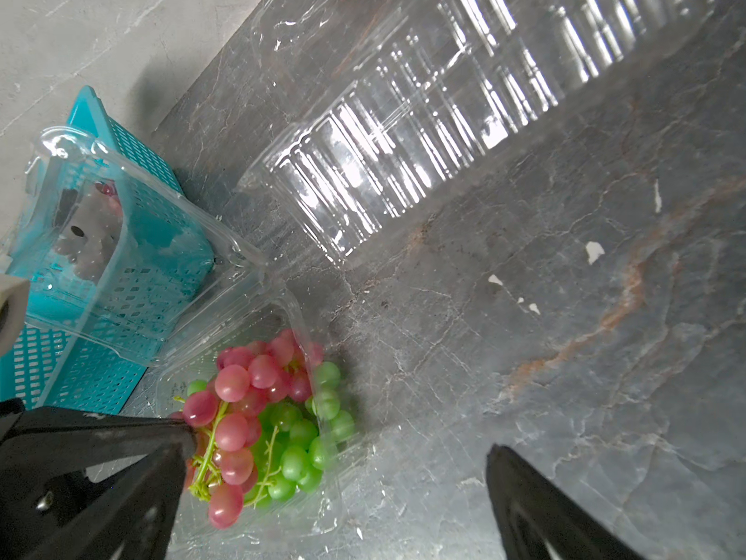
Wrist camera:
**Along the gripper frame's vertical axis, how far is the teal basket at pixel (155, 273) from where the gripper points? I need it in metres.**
Down by 0.039 m

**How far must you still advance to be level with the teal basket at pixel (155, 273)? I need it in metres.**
0.204 m

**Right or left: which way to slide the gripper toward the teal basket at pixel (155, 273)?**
Left

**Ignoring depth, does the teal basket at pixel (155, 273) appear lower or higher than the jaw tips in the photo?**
Higher

